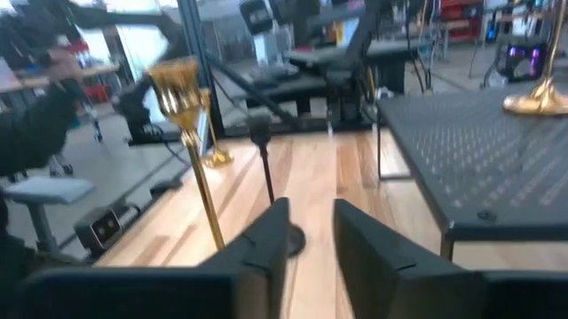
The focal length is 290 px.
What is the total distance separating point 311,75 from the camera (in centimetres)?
113.4

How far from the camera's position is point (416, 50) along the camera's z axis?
3.557 feet

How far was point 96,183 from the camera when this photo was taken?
2840 millimetres

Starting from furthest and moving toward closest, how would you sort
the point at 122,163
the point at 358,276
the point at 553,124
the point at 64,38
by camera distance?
the point at 122,163, the point at 64,38, the point at 553,124, the point at 358,276

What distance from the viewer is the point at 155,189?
1.858 ft

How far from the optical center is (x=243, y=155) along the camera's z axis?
0.678 meters

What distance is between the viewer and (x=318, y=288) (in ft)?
0.991

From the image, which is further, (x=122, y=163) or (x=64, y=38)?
(x=122, y=163)

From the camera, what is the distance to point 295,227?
386mm

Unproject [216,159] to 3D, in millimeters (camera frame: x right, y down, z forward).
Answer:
(-154, -6, 653)

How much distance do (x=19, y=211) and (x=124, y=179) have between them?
83.97 inches

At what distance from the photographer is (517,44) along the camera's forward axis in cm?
318.6

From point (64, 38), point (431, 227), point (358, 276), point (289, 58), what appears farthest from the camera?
point (289, 58)

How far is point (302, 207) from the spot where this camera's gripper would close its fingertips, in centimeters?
34.0

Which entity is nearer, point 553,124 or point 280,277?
point 280,277

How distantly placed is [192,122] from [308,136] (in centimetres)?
58.1

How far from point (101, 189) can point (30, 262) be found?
7.623 ft

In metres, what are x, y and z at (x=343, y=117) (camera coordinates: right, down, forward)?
(0.149, -0.112, 0.728)

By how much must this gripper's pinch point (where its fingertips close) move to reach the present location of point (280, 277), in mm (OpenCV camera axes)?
(-12, 14, -28)

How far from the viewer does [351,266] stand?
0.082m

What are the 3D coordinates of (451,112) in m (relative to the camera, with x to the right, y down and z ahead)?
(0.198, -0.058, 0.341)

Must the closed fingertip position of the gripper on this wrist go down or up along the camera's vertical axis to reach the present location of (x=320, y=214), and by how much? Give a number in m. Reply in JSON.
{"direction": "down", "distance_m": 0.059}

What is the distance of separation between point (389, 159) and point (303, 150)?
7.52 inches

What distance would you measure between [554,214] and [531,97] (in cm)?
22.1

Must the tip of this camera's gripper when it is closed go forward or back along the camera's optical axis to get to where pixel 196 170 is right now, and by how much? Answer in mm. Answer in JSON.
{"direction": "forward", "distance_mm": 74}

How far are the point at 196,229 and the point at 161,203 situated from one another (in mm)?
127

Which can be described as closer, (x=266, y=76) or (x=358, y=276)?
(x=358, y=276)
